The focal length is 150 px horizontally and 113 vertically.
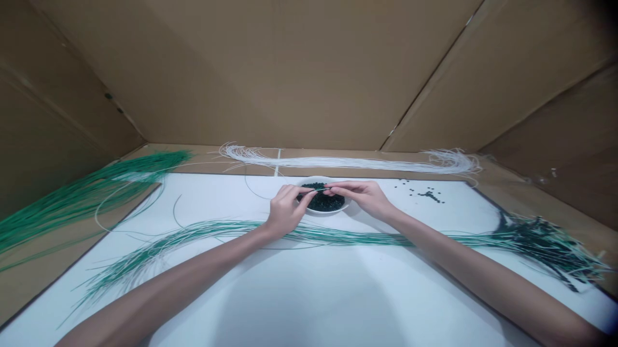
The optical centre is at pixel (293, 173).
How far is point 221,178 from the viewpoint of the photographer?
0.389 m

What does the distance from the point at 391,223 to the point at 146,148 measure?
69.9 cm

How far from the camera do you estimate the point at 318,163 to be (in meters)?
0.445

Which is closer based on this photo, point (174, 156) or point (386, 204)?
point (386, 204)

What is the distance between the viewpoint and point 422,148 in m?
0.528

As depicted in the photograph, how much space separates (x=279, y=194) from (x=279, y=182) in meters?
0.132

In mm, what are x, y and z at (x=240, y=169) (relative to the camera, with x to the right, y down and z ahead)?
(-145, -14, 417)

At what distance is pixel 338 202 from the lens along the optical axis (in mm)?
303

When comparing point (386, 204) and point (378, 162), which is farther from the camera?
point (378, 162)

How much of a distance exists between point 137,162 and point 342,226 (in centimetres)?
55.2

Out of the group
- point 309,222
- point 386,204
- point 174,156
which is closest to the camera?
point 386,204

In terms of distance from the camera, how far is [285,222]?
0.236m

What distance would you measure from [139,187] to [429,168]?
75.6cm

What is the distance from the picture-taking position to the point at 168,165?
1.356 feet

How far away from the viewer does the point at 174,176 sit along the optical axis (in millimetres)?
385

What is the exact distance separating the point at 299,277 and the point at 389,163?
0.431 meters

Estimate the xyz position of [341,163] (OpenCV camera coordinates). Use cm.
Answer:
(13.9, -3.6, 44.1)

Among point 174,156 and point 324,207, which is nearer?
point 324,207

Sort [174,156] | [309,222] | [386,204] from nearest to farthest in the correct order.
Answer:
[386,204], [309,222], [174,156]

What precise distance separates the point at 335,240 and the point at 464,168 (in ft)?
1.635

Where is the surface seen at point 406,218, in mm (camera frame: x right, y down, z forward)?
(167, 89, 225)

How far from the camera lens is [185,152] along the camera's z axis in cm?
46.3

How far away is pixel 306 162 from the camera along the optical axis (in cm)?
45.0
